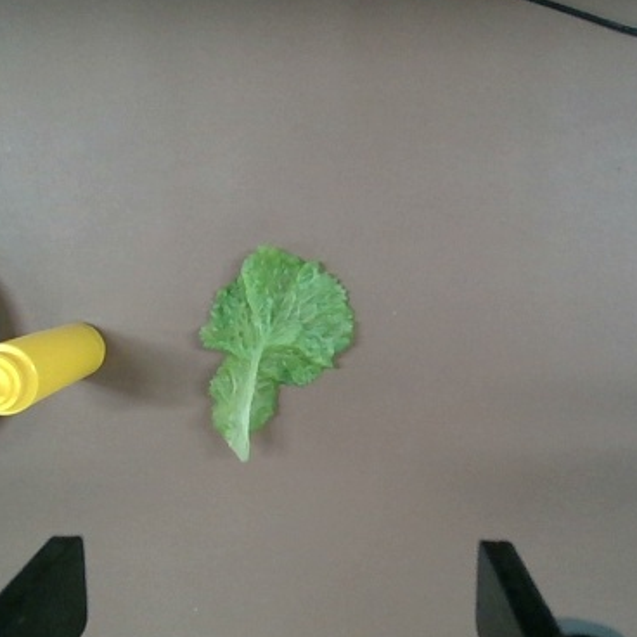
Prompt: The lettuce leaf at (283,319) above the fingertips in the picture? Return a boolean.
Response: True.

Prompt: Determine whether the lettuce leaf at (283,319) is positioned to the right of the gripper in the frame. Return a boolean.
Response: False

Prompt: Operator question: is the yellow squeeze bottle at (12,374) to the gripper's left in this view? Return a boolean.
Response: True

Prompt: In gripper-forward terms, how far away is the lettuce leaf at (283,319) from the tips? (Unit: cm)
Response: Around 39.6 centimetres.

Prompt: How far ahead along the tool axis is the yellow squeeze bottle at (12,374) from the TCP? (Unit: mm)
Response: Around 264 millimetres.

